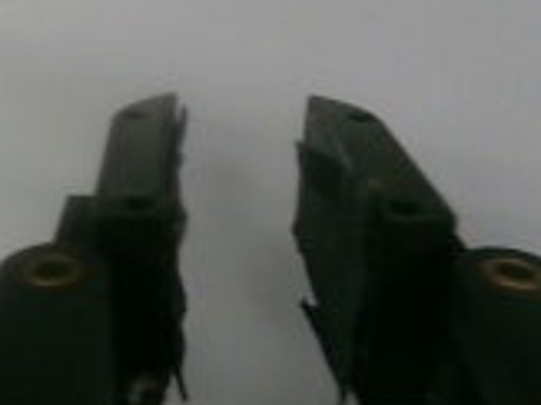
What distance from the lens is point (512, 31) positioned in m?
0.179

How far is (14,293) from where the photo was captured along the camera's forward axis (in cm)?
6.7

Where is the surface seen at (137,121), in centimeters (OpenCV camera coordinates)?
(-1.8, -1.1, 9.8)

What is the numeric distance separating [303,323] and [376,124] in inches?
2.38

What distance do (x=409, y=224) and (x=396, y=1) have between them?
0.116 metres

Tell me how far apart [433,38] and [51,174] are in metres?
0.095

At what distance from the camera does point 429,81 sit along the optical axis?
17.2 cm

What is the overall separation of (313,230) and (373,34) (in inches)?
3.55

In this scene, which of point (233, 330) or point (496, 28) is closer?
point (233, 330)

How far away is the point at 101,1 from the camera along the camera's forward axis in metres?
0.173

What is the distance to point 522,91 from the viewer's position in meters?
0.173

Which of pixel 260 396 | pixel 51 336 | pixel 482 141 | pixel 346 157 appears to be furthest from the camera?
pixel 482 141

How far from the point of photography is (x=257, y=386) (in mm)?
142

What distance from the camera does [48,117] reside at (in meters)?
0.159

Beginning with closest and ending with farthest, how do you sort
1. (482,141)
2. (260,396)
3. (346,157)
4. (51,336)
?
(51,336), (346,157), (260,396), (482,141)

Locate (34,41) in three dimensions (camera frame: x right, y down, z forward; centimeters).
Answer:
(-5.7, -3.9, 16.7)

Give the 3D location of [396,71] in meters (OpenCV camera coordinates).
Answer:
(0.029, -0.031, 0.172)

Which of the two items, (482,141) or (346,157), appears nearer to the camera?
(346,157)

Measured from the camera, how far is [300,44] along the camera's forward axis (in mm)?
173

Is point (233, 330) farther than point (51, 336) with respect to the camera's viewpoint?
Yes

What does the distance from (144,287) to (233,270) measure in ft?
0.237

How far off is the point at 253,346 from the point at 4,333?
86 millimetres

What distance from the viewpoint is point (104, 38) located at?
169 millimetres
